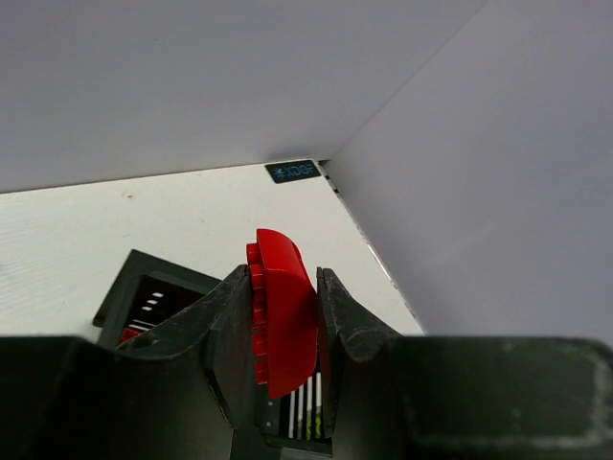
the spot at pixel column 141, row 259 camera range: 0.23 meters.
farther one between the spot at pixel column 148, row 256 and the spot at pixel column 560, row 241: The spot at pixel column 560, row 241.
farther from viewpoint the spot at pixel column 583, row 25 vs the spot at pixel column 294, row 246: The spot at pixel column 583, row 25.
